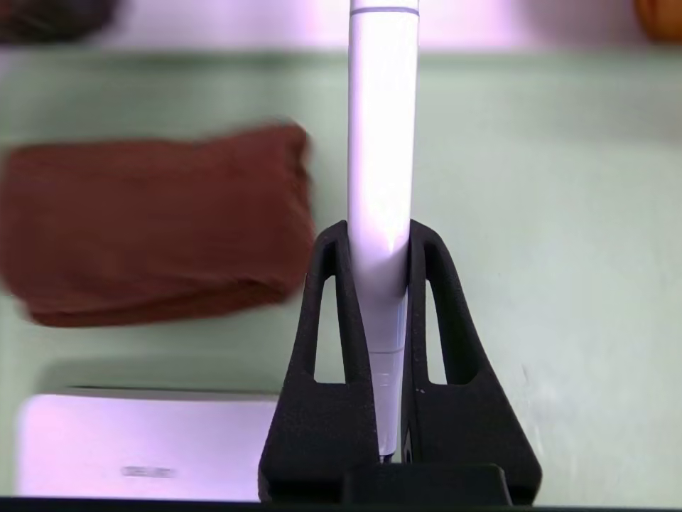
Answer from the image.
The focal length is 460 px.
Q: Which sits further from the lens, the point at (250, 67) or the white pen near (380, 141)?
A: the point at (250, 67)
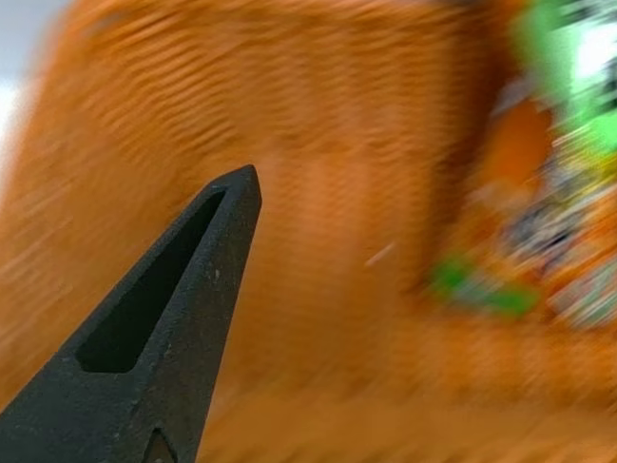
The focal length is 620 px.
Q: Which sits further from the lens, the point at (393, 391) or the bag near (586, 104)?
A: the point at (393, 391)
